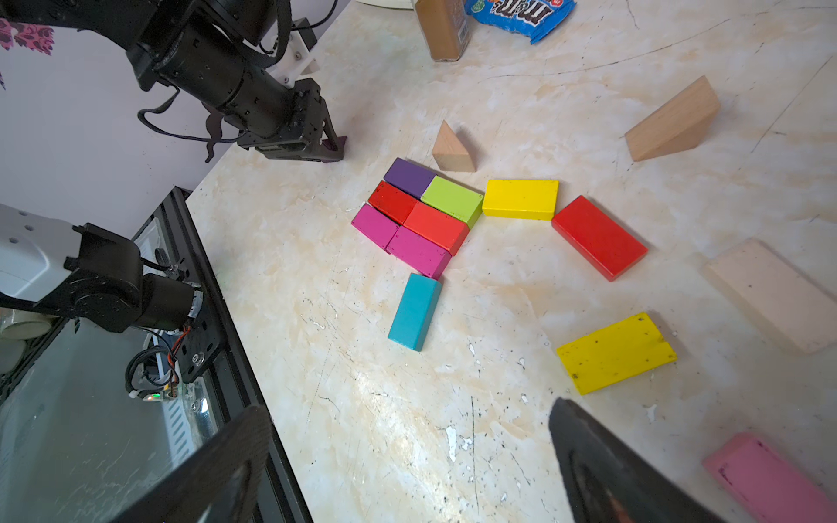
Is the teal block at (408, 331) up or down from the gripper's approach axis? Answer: For pointing at the teal block at (408, 331), the required vertical shift in the gripper's frame is down.
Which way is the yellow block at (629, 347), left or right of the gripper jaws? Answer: The answer is right.
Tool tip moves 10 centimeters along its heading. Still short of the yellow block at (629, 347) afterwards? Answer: No.
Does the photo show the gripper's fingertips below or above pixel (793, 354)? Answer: The gripper's fingertips appear below pixel (793, 354) in the photo.
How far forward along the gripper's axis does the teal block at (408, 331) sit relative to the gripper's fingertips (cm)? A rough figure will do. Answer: Around 14 centimeters to go.
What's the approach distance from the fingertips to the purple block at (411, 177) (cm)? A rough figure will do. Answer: Something like 26 centimeters.
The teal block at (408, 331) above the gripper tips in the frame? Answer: Yes.
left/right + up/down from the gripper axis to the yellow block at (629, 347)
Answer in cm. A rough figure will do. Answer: Shift 14 centimeters to the right and 5 centimeters down.
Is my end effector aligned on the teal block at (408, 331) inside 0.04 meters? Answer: No.
